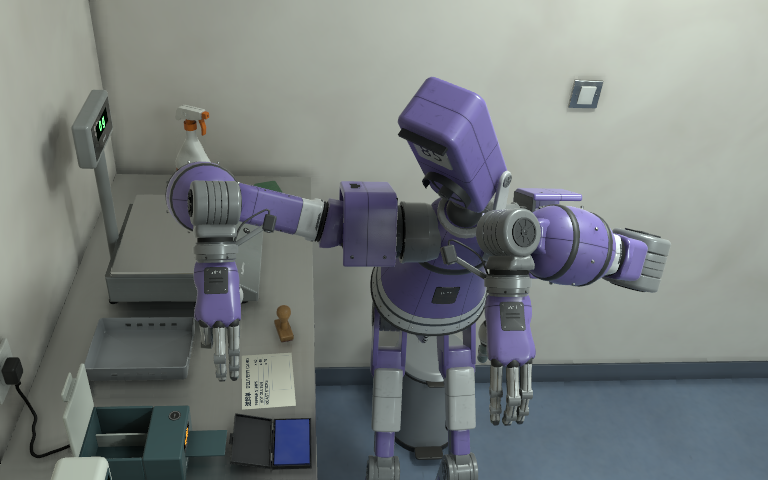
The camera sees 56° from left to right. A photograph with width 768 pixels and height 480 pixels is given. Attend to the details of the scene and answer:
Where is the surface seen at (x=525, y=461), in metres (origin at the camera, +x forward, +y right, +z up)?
(2.492, 0.485, -0.759)

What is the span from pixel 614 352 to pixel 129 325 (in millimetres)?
1868

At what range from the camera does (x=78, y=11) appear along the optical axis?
5.708 ft

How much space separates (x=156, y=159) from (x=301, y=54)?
53.0cm

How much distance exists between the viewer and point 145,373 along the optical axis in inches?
57.21

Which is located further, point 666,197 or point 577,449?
point 577,449

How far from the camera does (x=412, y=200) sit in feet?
7.43

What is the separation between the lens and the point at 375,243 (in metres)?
1.36

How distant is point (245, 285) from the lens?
1.64 metres

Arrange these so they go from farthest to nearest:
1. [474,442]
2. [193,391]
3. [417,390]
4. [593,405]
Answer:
[593,405] > [474,442] > [417,390] > [193,391]

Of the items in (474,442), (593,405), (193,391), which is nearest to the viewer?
(193,391)

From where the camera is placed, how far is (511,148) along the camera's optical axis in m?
2.19

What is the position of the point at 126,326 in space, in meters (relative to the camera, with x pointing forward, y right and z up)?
(1.565, -0.554, -0.186)

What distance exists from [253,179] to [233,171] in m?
0.07

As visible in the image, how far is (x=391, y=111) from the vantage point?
2.08 m

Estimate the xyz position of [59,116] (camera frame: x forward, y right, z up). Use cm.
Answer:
(160.6, -71.7, 27.3)

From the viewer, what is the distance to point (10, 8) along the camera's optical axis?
4.364 ft

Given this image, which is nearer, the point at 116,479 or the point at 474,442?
the point at 116,479

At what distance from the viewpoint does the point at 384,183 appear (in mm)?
1461

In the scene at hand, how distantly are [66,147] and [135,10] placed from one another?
1.403ft

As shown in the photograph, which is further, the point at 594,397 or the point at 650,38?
the point at 594,397

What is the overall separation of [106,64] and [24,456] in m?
1.06

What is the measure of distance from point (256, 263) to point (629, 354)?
1660 mm
